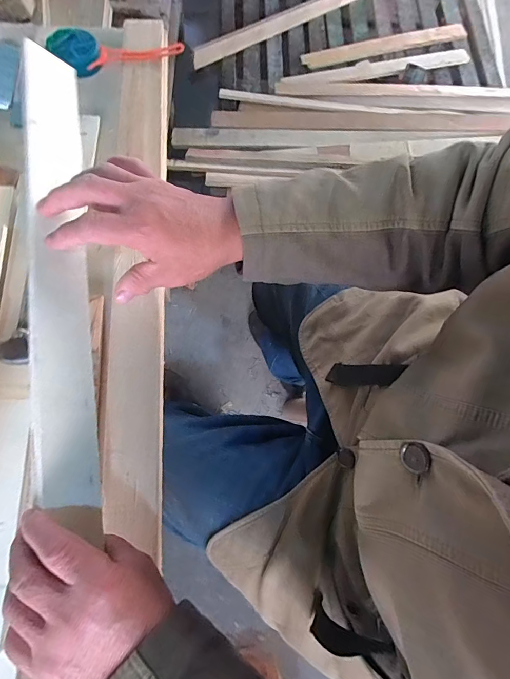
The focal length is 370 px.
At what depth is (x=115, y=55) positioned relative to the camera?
0.551m

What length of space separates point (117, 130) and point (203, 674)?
0.623 metres

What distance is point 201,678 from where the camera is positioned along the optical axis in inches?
10.23

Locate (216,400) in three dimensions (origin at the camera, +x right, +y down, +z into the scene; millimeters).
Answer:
(-107, 168, 1012)

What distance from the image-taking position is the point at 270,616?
0.435 meters

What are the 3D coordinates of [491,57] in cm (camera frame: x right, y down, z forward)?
(79.2, -95.1, 129.3)

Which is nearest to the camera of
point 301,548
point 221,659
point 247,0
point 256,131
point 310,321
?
point 221,659

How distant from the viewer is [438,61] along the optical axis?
4.098 feet

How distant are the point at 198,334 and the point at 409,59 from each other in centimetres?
112.6

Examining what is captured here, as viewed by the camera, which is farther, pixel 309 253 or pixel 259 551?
pixel 259 551

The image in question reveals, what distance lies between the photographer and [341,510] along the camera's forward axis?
38.5 centimetres

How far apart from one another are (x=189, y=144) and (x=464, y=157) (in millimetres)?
969

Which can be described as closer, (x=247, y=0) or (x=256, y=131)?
(x=256, y=131)

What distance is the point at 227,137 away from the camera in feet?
3.639

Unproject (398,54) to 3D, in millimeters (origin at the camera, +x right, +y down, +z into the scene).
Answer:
(464, -932, 1239)

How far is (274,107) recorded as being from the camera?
44.77 inches

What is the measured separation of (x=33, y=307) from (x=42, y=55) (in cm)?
26.0

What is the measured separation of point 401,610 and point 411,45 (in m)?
1.579

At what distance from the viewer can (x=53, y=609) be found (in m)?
0.248

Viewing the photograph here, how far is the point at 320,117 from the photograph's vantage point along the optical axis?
3.694ft

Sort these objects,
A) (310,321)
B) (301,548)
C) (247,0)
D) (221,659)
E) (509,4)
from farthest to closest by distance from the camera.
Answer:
1. (509,4)
2. (247,0)
3. (310,321)
4. (301,548)
5. (221,659)

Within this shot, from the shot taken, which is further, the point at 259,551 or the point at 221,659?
the point at 259,551

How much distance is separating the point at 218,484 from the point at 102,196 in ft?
1.161
